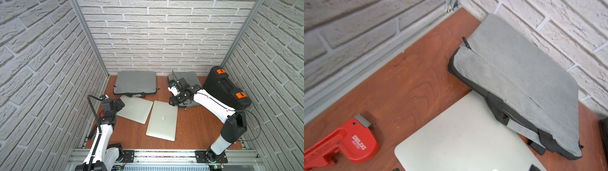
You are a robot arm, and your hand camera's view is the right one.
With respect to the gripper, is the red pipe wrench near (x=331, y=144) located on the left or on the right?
Left.
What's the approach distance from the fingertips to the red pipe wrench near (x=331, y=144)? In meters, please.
Roughly 0.069 m.
